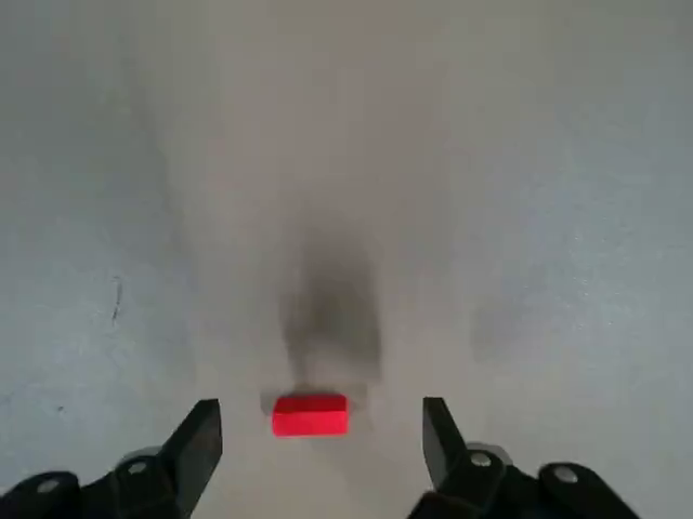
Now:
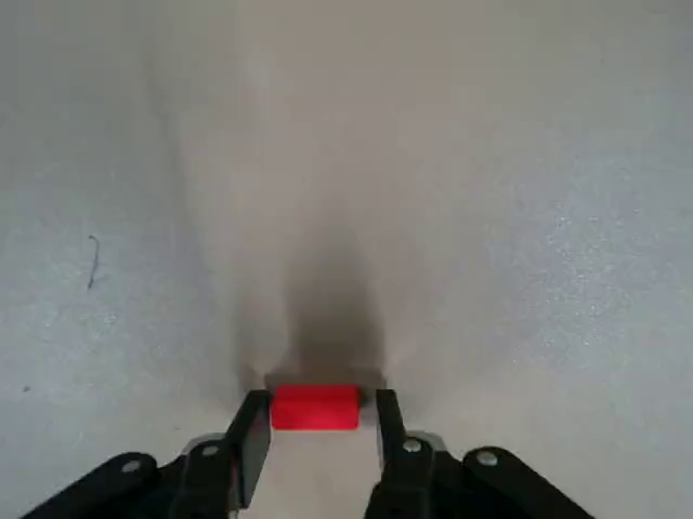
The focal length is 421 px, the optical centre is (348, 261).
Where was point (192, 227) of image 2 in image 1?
[196, 266]
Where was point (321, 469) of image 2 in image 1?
[317, 470]
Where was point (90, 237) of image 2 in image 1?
[113, 278]
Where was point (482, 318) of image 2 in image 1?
[448, 331]
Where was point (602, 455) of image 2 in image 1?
[563, 446]
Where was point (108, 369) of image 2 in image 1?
[130, 390]
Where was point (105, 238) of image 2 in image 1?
[124, 279]
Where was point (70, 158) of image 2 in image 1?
[93, 214]
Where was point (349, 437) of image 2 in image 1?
[340, 440]
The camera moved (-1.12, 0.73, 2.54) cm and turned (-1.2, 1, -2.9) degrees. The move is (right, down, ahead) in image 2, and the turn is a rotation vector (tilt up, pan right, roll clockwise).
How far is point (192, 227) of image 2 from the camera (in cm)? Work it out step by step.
In image 1: (196, 266)
Lens distortion: small
Corrected for the turn = (196, 266) rotated by (1.2, -1, 2.9) degrees = (188, 249)
Parallax in y = 249 - 227 = 22 px
Pixels from centre = 249 - 261 = -12 px
Depth = (focal length * move down - pixels from centre * move ahead) / parallax = (421 * 0.73 - (-12) * 2.54) / 22 = (307.33 - (-30.48)) / 22 = 337.81 / 22 = 15.4 cm
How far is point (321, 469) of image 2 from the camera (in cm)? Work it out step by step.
In image 1: (317, 470)
Lens distortion: small
Corrected for the turn = (317, 470) rotated by (1.2, -1, 2.9) degrees = (300, 457)
Parallax in x = 300 - 321 = -21 px
Pixels from centre = 300 - 348 = -48 px
Depth = (focal length * move right - pixels from centre * move ahead) / parallax = (421 * (-1.12) - (-48) * 2.54) / (-21) = (-471.52 - (-121.92)) / (-21) = -349.6 / (-21) = 16.6 cm
